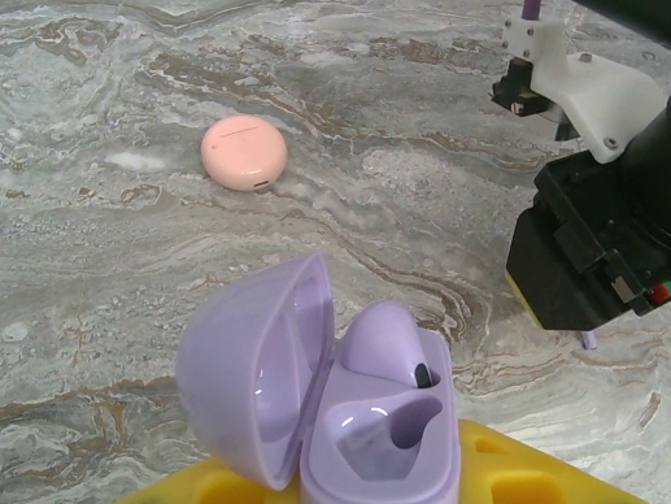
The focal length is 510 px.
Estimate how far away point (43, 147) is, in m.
0.29
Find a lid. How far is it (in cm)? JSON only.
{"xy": [256, 372], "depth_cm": 6.3}
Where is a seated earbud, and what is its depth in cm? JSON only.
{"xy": [386, 338], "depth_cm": 7.8}
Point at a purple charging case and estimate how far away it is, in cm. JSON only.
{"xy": [386, 464], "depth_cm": 6.8}
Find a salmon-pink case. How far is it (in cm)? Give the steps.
Position in the image: (245, 151)
Edge pixels: (201, 152), (287, 152)
Apparent size = 287 − 201 = 86 px
Real size ≈ 4.8 cm
Distance from the camera = focal length × real size / apparent size = 510 × 4.8 / 86 = 28.5 cm
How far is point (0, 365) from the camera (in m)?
0.23
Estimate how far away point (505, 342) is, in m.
0.28
